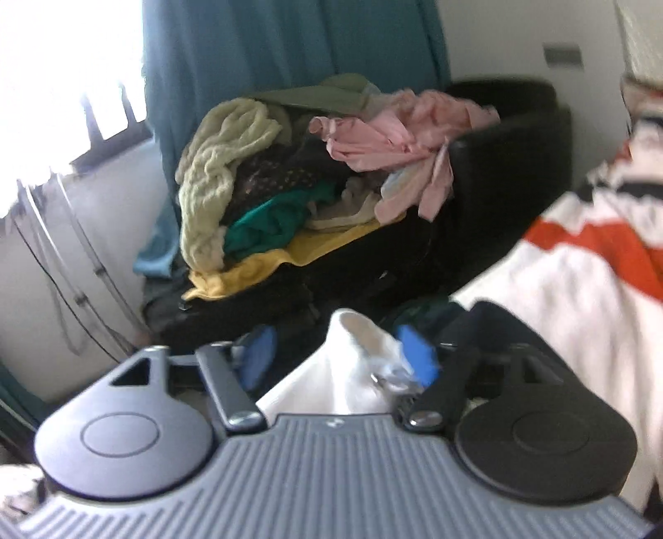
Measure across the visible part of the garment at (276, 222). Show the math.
Actual size ≈ 34.0 cm
Opposite edges: (226, 253), (334, 188)
Size in the image = √((334 − 226)² + (253 − 188)²) = 126 px
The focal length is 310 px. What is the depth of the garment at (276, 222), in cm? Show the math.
Distance = focal length × actual size ÷ size in the image = 310 × 34.0 ÷ 126 = 83.7 cm
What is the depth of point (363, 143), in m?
0.811
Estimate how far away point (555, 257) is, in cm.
22.9
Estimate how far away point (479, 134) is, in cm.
70.1
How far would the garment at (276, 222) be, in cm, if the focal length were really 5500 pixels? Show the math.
Distance = focal length × actual size ÷ size in the image = 5500 × 34.0 ÷ 126 = 1484.1 cm
